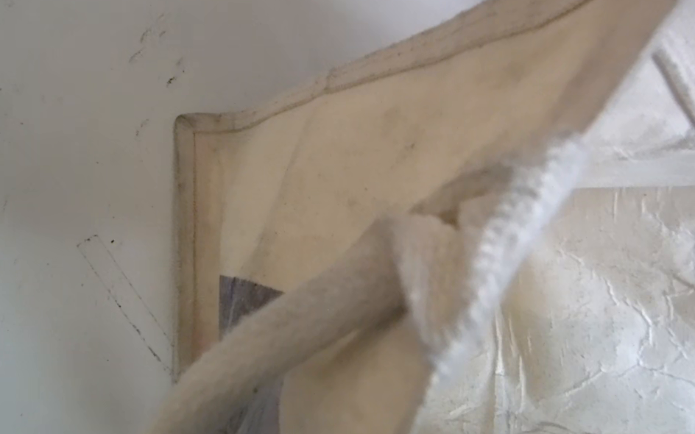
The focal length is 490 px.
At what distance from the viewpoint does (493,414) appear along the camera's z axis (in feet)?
0.963

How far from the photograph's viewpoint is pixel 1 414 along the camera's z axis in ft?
0.766

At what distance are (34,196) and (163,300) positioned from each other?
86 millimetres

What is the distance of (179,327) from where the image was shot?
0.293 metres

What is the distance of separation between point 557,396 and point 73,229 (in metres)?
0.290

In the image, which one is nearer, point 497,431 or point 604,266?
point 604,266

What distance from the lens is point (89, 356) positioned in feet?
0.857

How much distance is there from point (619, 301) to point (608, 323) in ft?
0.047

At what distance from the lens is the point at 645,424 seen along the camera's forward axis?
27.7 centimetres

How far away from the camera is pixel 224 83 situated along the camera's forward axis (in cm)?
34.8

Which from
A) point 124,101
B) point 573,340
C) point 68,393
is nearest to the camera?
point 68,393

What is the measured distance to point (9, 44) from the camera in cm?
26.9

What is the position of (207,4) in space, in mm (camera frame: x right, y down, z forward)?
(-99, -141, 353)

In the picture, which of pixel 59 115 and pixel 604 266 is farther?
pixel 59 115

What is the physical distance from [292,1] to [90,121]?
19.3 cm

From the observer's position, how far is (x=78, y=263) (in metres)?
0.267

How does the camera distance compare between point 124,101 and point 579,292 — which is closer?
point 579,292

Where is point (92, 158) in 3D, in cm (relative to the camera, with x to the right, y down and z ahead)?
(-14.6, -3.1, 28.3)

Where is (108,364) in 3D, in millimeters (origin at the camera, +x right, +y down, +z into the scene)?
(-130, 75, 266)

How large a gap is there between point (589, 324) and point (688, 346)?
0.049m

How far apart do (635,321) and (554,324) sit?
41 mm

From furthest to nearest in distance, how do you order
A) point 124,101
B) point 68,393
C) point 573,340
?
1. point 124,101
2. point 573,340
3. point 68,393

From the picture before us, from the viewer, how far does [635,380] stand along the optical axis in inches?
10.76
